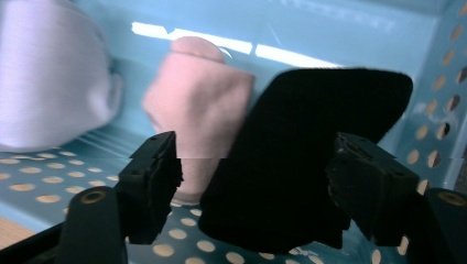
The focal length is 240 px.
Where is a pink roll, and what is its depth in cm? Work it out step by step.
Position in the image: (199, 105)
Endpoints: (144, 98), (231, 142)
Size in pixels = sqrt((231 - 144)^2 + (142 - 98)^2) = 97 px
Physical size: about 5.7 cm
Distance = focal length * physical size / size in pixels = 240 * 5.7 / 97 = 14.1 cm
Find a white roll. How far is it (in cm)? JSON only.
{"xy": [49, 72], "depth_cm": 13.1}
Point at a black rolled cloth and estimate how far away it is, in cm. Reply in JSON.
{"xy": [302, 160], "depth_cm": 14.6}
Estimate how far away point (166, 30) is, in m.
0.185
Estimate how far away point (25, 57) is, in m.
0.125
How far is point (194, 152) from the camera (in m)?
0.133
